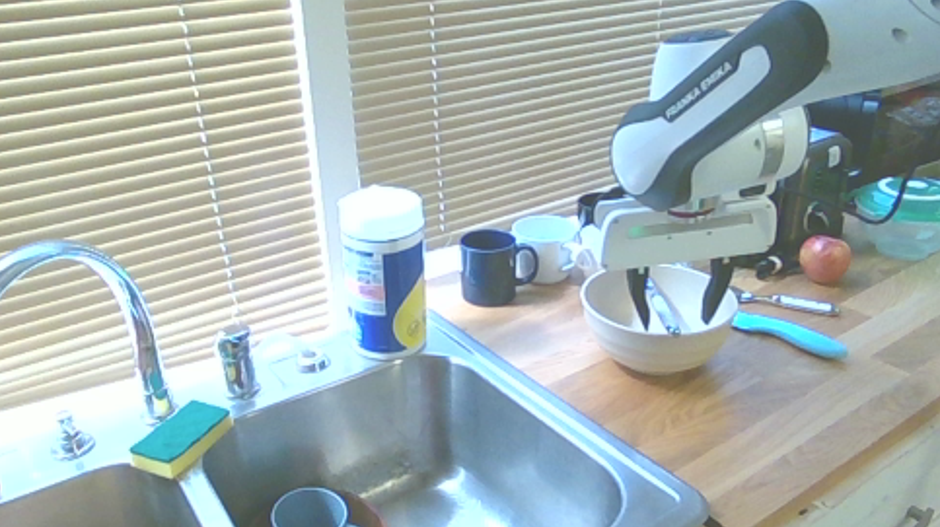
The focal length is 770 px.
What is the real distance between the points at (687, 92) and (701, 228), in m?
0.28
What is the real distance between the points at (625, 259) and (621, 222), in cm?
4.8
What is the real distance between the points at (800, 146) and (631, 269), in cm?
24.1
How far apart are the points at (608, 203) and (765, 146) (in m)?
0.20
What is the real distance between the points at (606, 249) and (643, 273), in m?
0.06
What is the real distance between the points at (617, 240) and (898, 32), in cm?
39.6
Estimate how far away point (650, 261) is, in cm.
85.9
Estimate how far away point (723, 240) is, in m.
0.85
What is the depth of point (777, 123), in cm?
67.1
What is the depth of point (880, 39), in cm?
48.4
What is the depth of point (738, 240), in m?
0.85
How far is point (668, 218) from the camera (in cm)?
83.5
